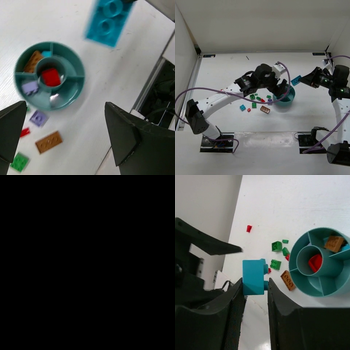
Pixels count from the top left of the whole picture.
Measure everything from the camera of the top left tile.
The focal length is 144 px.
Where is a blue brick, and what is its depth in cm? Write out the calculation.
Location: (108, 21)
Opposite edges: (93, 12), (124, 24)
Apparent size = sqrt((124 - 93)^2 + (24 - 12)^2) = 33 px
True size ≈ 3.0 cm
Distance from the camera = focal length * true size / apparent size = 144 * 3.0 / 33 = 13.1 cm
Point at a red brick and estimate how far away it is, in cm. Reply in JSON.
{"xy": [51, 76], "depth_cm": 31.2}
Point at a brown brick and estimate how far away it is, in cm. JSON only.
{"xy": [33, 61], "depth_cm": 33.2}
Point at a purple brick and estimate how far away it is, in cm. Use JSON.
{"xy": [30, 87], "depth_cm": 32.3}
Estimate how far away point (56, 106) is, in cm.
37.4
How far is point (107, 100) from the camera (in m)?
0.413
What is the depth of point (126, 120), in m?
0.094
